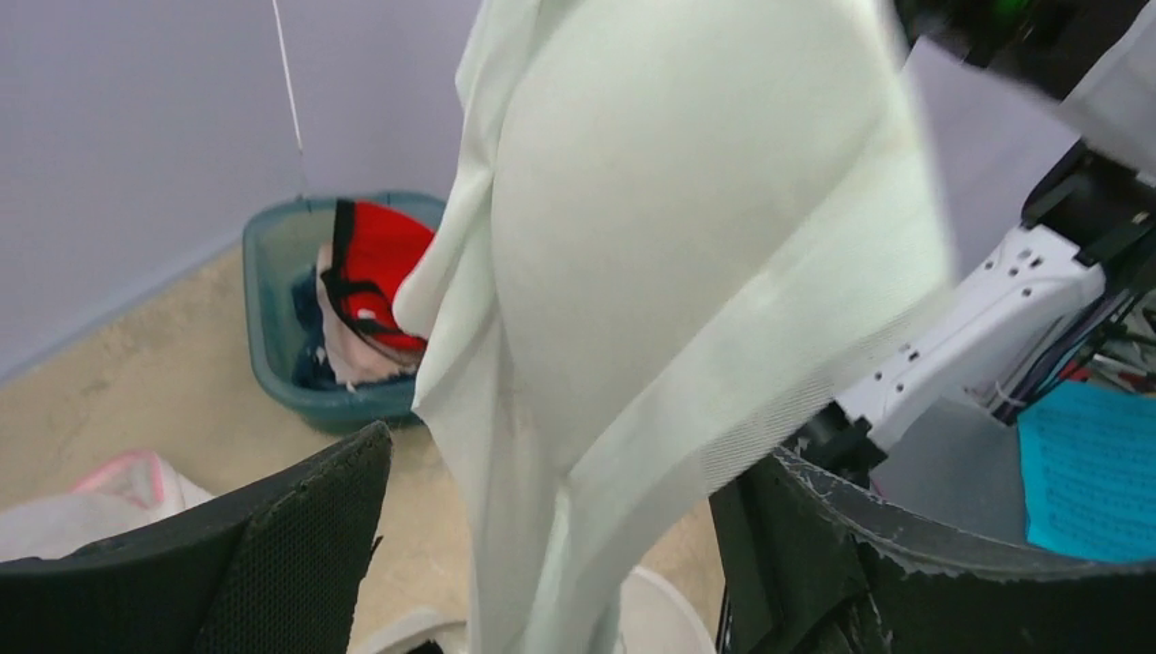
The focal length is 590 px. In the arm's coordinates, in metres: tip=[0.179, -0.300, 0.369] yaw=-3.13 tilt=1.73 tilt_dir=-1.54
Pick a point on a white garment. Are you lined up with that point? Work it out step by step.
White garment: at (687, 255)
Going straight down, the gripper lands at: (556, 431)
Error right in the picture ≈ 0.015 m
Error up in the picture ≈ -0.023 m (as if seen from straight overhead; perspective puts the point's pixel above the landing spot)
Picture right, in the arm's axes = (cos(yaw), sin(yaw)) = (cos(-3.13), sin(-3.13)) = (-1.000, -0.012)
Picture up, in the arm's axes = (-sin(yaw), cos(yaw)) = (0.012, -1.000)
Move = error right * picture right + error up * picture up = 0.015 * (-1.000, -0.012) + (-0.023) * (0.012, -1.000) = (-0.015, 0.023) m
Target = tip + move = (0.179, -0.300) + (-0.015, 0.023) = (0.164, -0.277) m
Length of the move = sqrt((-0.015)^2 + 0.023^2) = 0.027 m
Lined up (within 0.02 m)? 0.027 >= 0.02, so no
